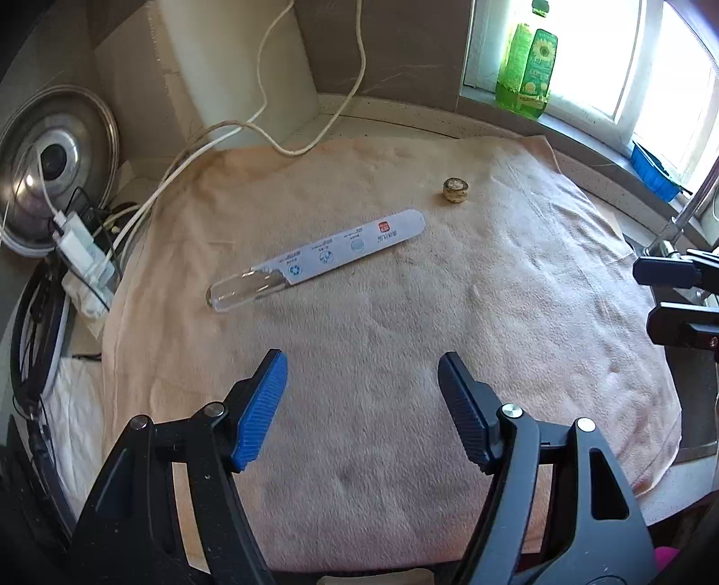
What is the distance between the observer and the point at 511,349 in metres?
0.196

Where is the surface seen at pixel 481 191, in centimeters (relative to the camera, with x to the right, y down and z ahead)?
(15.5, -12.0, 31.7)

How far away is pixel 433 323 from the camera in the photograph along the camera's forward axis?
22.0 centimetres

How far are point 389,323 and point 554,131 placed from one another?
470 millimetres

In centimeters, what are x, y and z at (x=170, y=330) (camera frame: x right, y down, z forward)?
(-17.8, 4.2, 21.3)

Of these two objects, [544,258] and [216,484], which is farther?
[544,258]

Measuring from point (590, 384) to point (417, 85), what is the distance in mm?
513

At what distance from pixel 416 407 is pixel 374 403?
0.101 feet

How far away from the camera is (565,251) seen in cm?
25.4

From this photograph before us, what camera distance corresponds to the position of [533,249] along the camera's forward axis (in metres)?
0.257

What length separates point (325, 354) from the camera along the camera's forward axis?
20.8 centimetres

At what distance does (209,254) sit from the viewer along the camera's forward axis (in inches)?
10.38

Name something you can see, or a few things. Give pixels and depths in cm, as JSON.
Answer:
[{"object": "long white wrapper", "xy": [319, 258], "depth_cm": 24.8}, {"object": "small crumpled wad", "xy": [454, 190], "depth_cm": 29.9}, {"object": "peach towel", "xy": [404, 341], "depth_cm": 21.3}]

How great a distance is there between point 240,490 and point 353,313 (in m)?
0.168

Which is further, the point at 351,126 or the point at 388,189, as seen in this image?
the point at 351,126

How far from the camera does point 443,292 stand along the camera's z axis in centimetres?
23.7

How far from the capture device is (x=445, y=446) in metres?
0.162

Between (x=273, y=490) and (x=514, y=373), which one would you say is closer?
(x=273, y=490)
